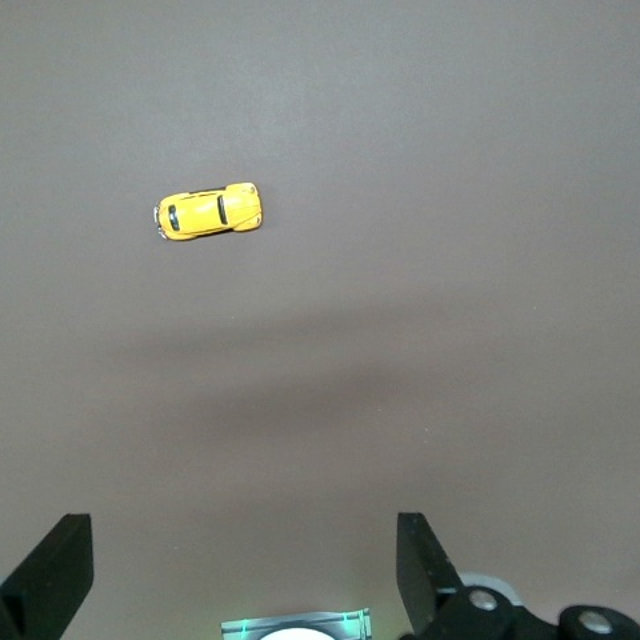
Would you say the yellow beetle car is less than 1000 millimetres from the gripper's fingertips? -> yes
